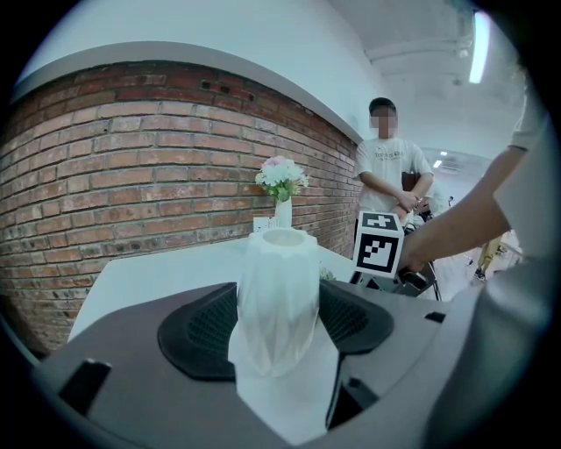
Compare the spot at pixel (172, 141) with the spot at pixel (288, 339): which one is closer to the camera? Answer: The spot at pixel (288, 339)
Pick the farther one: the spot at pixel (165, 198) or the white faceted vase at (279, 299). Answer: The spot at pixel (165, 198)
dist the spot at pixel (317, 179) to the white faceted vase at (279, 299)? Answer: 0.832 m
